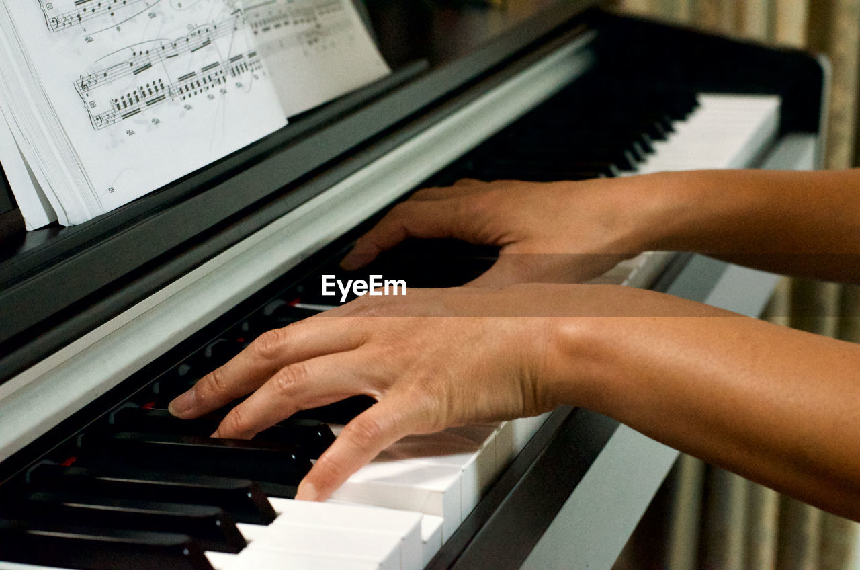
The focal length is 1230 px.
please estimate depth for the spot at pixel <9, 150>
I'd estimate 46.2 cm.

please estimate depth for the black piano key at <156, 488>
I'd estimate 42.8 cm.

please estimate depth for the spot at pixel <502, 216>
I'd estimate 59.7 cm.

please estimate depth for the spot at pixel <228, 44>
I'd estimate 54.2 cm.

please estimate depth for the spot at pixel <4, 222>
I'd estimate 46.2 cm.

